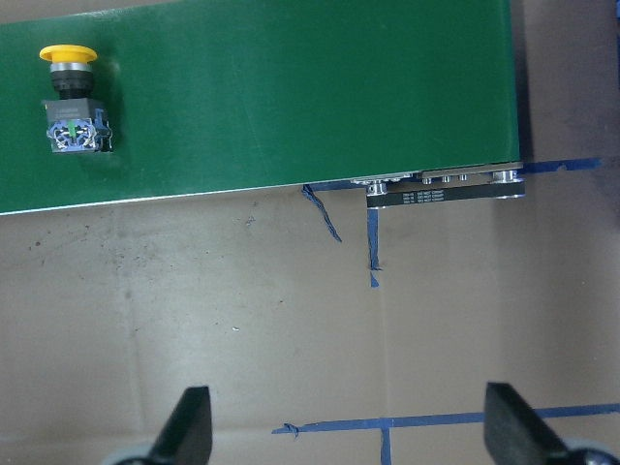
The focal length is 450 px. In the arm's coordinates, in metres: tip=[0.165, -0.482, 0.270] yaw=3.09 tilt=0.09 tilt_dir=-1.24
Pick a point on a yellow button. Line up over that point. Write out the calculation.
Yellow button: pixel (56, 53)
Where the gripper would land: (335, 283)
Gap right in the picture ≈ -0.209 m
Gap up in the picture ≈ 0.194 m
Picture right, in the arm's axes = (cos(yaw), sin(yaw)) = (cos(3.09), sin(3.09)) = (-0.999, 0.052)
Picture up, in the arm's axes = (-sin(yaw), cos(yaw)) = (-0.052, -0.999)
Move = gap right · picture right + gap up · picture up = -0.209 · (-0.999, 0.052) + 0.194 · (-0.052, -0.999) = (0.199, -0.205) m
New position = tip + move = (0.165, -0.482) + (0.199, -0.205) = (0.364, -0.687) m
Distance to move = √(0.199² + (-0.205)²) = 0.286 m
Lined up to begin with (within 0.02 m)? 0.286 ≥ 0.02, so no
